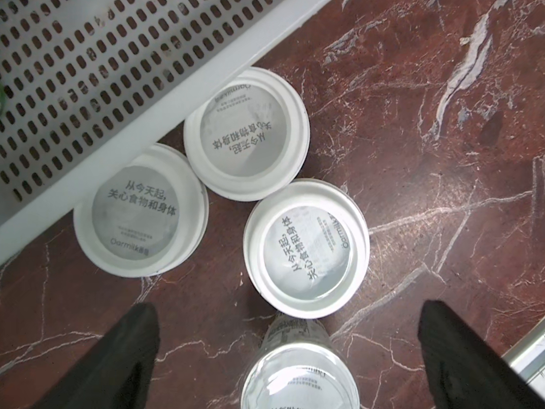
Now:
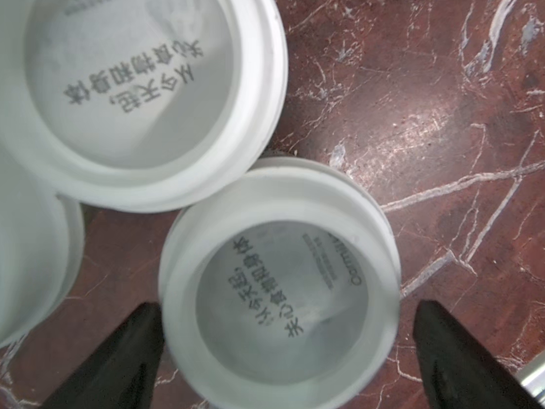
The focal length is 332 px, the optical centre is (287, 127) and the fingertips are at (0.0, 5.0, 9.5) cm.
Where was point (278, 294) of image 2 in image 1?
[304, 253]
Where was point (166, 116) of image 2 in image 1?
[252, 155]
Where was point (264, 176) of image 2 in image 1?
[298, 185]
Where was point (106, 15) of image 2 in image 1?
[232, 111]
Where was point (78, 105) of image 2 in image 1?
[217, 149]
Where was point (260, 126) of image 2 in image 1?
[297, 159]
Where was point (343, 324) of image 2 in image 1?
[339, 272]
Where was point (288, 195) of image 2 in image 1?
[309, 193]
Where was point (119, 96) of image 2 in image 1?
[233, 146]
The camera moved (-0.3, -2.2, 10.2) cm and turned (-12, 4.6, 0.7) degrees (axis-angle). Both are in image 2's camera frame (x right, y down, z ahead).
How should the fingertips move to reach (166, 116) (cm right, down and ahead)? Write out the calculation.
In image 1: (252, 155)
Lens distortion: small
Corrected for the turn = (252, 155) rotated by (12, -4.6, -0.7) degrees = (224, 86)
Parallax in x = 224 - 166 = 58 px
Pixels from centre = 224 - 287 = -63 px
Depth = (focal length · move right - pixels from centre · move ahead) / parallax = (332 · (-0.3) - (-63) · 10.2) / 58 = (-99.6 - (-642.6)) / 58 = 543 / 58 = 9.4 cm
Right of the camera = (x - centre x) · depth / focal length = (166 - 287) · 9.4 / 332 = -3.4 cm
Down from the camera = (y - centre y) · depth / focal length = (116 - 127) · 9.4 / 332 = -0.3 cm
From the fingertips = (right, down, depth) - fingertips = (-3.4, -0.3, 9.4) - (0.0, 5.0, 9.5) = (-3.4, -5.3, -0.1) cm
Would the fingertips close on that exact spot? no
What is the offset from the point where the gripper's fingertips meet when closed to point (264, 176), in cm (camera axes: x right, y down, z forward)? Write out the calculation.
In image 1: (298, 185)
Lens distortion: small, but non-square pixels can throw off triangulation
Depth ≈ 9.1 cm
Right of the camera = (x - centre x) · depth / focal length = (264 - 287) · 9.1 / 332 = -0.6 cm
Down from the camera = (y - centre y) · depth / focal length = (176 - 127) · 9.1 / 332 = 1.3 cm
From the fingertips = (right, down, depth) - fingertips = (-0.6, 1.3, 9.1) - (0.0, 5.0, 9.5) = (-0.6, -3.7, -0.4) cm
Would the fingertips close on that exact spot? no
